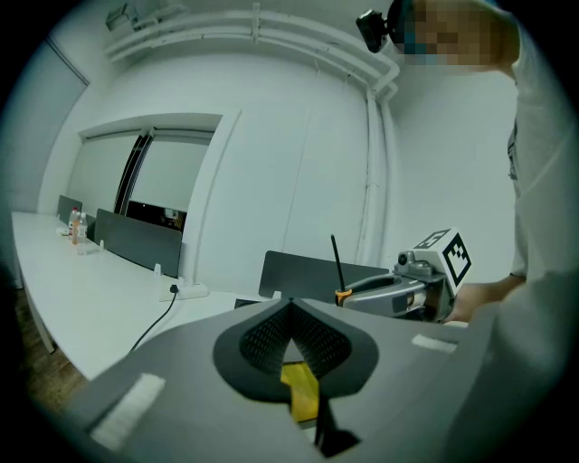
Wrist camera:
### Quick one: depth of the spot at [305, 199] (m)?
0.804 m.

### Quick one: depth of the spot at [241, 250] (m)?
0.723 m.

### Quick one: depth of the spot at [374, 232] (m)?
0.779 m.

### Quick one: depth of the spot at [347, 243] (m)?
0.854 m.

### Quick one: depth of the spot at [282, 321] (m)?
0.085 m.

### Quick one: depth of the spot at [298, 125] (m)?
0.814 m.

